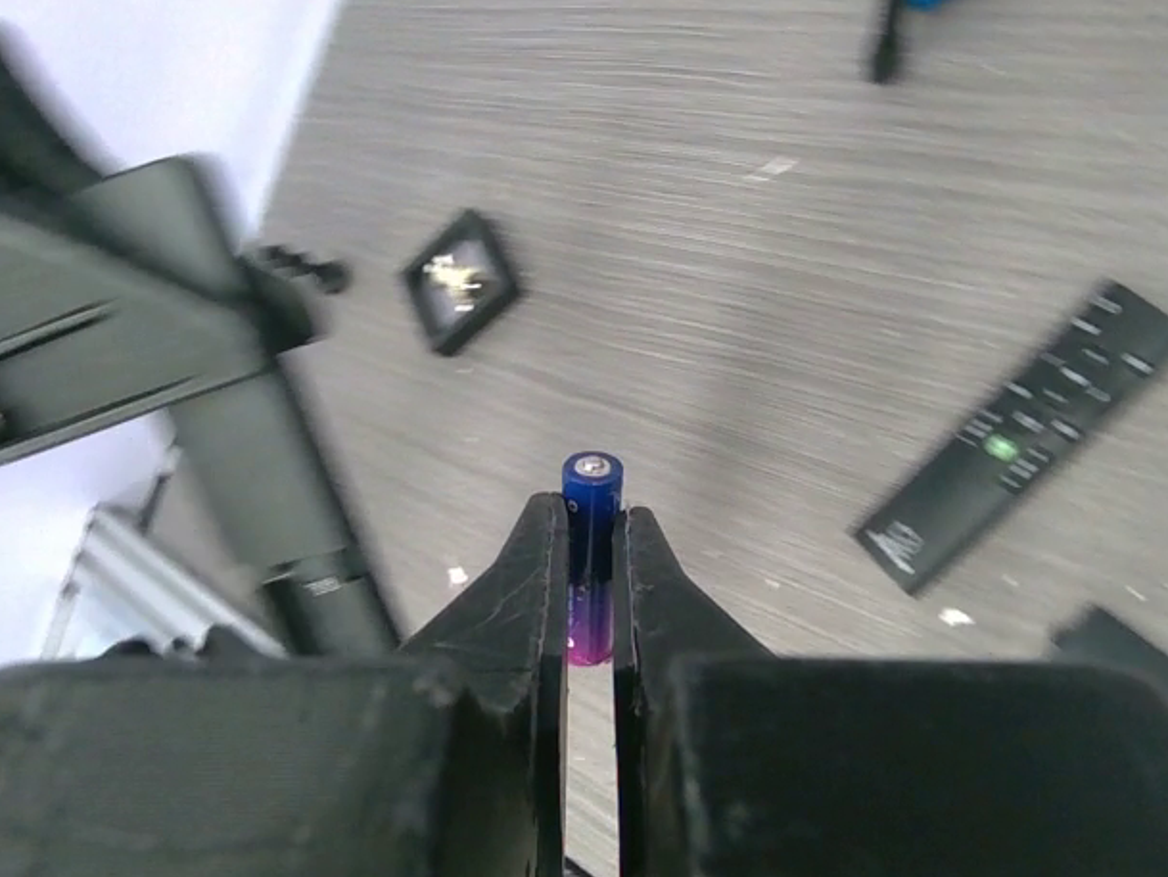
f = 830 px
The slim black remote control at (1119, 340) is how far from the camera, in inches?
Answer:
12.9 in
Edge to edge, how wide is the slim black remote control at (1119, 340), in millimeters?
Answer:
36 mm
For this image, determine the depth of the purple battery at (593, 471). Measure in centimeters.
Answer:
13.7 cm
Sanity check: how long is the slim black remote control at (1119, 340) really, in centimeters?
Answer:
14.9 cm
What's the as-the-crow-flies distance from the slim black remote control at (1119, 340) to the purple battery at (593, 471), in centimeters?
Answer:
28.3 cm
